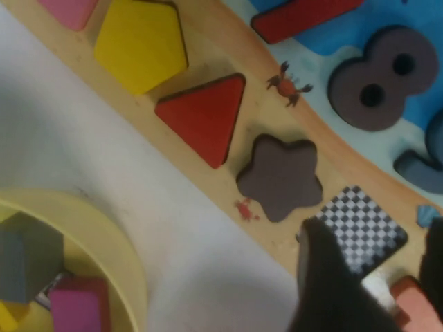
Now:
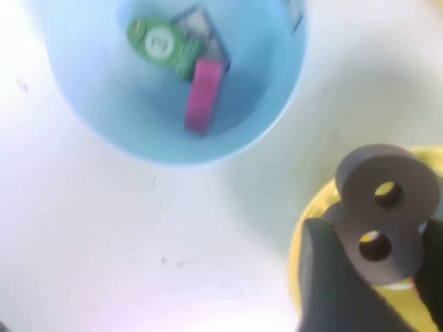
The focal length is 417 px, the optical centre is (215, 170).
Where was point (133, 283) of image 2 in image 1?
out of view
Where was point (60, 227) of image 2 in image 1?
out of view
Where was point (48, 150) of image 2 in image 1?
out of view
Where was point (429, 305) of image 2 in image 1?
on the gripper
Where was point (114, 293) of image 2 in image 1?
out of view
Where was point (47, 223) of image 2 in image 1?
out of view
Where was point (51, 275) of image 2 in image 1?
out of view
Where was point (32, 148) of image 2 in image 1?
out of view
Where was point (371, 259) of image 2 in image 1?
moved
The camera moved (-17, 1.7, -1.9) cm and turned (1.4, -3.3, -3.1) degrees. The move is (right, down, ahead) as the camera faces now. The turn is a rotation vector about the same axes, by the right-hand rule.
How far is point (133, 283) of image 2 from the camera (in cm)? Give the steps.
In image 1: out of view, so can't triangulate
Depth by eye: about 27.9 cm
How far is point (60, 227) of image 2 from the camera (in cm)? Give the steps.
In image 1: out of view, so can't triangulate
Depth by eye: about 28.2 cm
